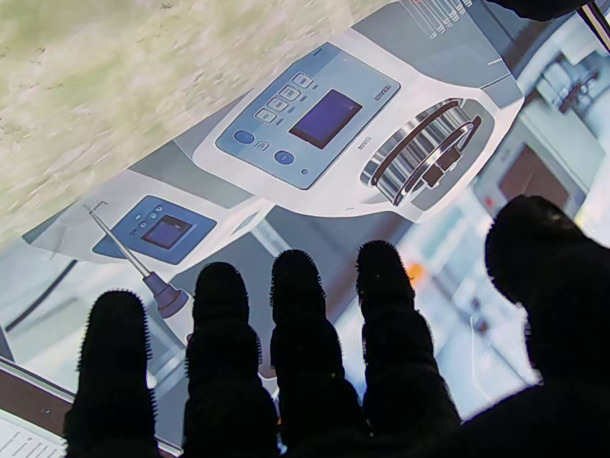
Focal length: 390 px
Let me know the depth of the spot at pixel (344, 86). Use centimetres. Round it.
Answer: 72 centimetres
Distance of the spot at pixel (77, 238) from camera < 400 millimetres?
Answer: no
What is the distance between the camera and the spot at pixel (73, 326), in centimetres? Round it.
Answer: 50 centimetres
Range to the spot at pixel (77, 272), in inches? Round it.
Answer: 20 inches
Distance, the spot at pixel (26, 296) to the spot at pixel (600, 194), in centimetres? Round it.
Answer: 116 centimetres
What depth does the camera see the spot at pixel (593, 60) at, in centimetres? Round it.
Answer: 104 centimetres
